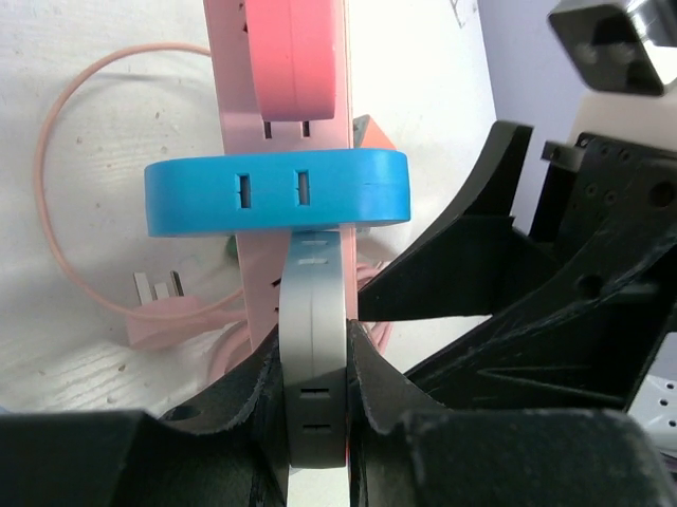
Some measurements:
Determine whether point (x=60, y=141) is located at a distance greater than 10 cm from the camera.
yep
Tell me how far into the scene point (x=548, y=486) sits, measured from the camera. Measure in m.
0.031 m
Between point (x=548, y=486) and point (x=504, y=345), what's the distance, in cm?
11.4 cm
